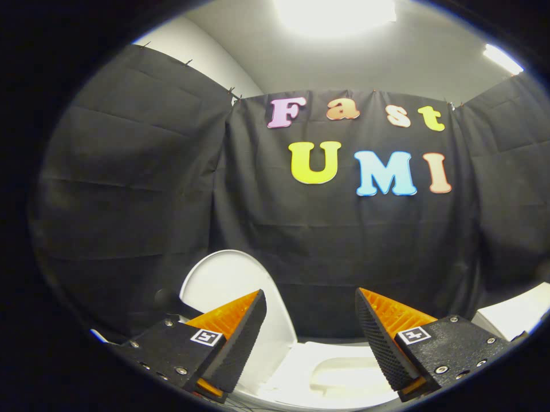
| the point at (252, 117) to the point at (435, 165) straight line (cm) | 134.5 |
| the point at (197, 102) distance from lens (cm) | 100.8 |
| the point at (435, 165) vs the point at (252, 117) nearer | point at (435, 165) |
| the point at (286, 138) depth from viewpoint (cm) | 118.4 |
| distance from camera to the point at (379, 149) (cm) | 98.0 |
| the point at (246, 241) camera distance (cm) | 114.9 |
| distance camera to the point at (251, 127) (cm) | 125.7 |
